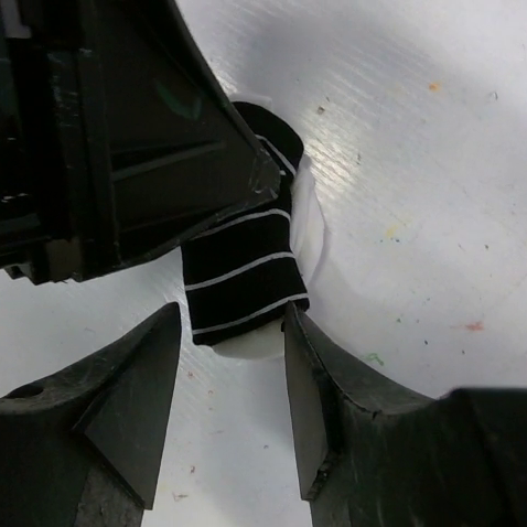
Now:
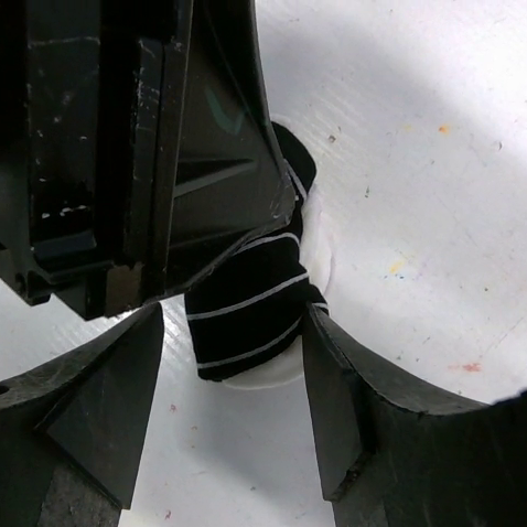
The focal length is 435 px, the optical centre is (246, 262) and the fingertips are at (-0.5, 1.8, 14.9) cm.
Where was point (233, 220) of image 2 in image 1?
[202, 199]
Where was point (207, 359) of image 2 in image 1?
[201, 326]
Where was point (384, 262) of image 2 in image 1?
[379, 227]
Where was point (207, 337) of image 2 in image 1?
[200, 306]
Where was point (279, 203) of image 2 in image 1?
[259, 179]
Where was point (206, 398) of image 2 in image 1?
[219, 366]
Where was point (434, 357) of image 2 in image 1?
[435, 318]
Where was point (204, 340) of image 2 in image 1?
[197, 308]
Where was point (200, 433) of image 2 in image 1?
[216, 397]
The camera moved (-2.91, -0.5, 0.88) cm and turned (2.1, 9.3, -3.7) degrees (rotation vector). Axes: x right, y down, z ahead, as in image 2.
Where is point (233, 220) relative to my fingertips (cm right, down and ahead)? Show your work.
Match in image 1: (202, 199)
Lens distortion: small
With the camera's turn undone = (202, 199) rotated by (-2.1, -9.3, 3.7) degrees = (133, 209)
Disparity in x = 133 - 233 = -100 px
Pixels from centre = 133 - 246 = -113 px
Depth = (focal length * move right - pixels from centre * move ahead) / disparity = (435 * (-2.91) - (-113) * 0.88) / (-100) = (-1265.85 - (-99.44)) / (-100) = -1166.41 / (-100) = 11.7 cm
Right of the camera = (x - centre x) * depth / focal length = (233 - 246) * 11.7 / 435 = -0.3 cm
Down from the camera = (y - centre y) * depth / focal length = (220 - 262) * 11.7 / 435 = -1.1 cm
From the fingertips = (right, down, depth) - fingertips = (-0.3, -1.1, 11.7) - (-0.5, 1.8, 14.9) = (0.2, -2.9, -3.2) cm
Would the fingertips close on that exact spot? no
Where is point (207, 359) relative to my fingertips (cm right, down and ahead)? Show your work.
Match in image 1: (201, 326)
Lens distortion: small
With the camera's turn undone = (201, 326) rotated by (-2.1, -9.3, 3.7) degrees = (123, 339)
Disparity in x = 123 - 207 = -84 px
Pixels from centre = 123 - 246 = -123 px
Depth = (focal length * move right - pixels from centre * move ahead) / disparity = (435 * (-2.91) - (-123) * 0.88) / (-84) = (-1265.85 - (-108.24)) / (-84) = -1157.61 / (-84) = 13.8 cm
Right of the camera = (x - centre x) * depth / focal length = (207 - 246) * 13.8 / 435 = -1.2 cm
Down from the camera = (y - centre y) * depth / focal length = (359 - 262) * 13.8 / 435 = 3.1 cm
From the fingertips = (right, down, depth) - fingertips = (-1.2, 3.1, 13.8) - (-0.5, 1.8, 14.9) = (-0.7, 1.3, -1.1) cm
Would the fingertips close on that exact spot? yes
